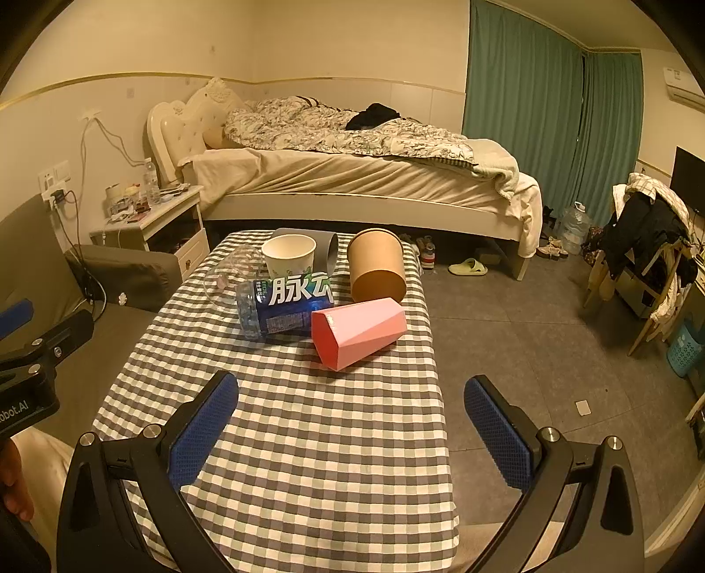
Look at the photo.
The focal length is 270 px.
Input: Which is further into the scene, the spot at pixel x=422, y=371 or the spot at pixel x=376, y=127?
Output: the spot at pixel x=376, y=127
Input: Which is further into the scene, the spot at pixel x=508, y=321 or the spot at pixel x=416, y=73?
Output: the spot at pixel x=416, y=73
Input: Which is further into the scene, the spot at pixel x=516, y=377 or the spot at pixel x=291, y=489?
Output: the spot at pixel x=516, y=377
Input: Kindly provide the distance between the spot at pixel x=416, y=73 and the spot at pixel x=508, y=321. [m]
Output: 2.393 meters
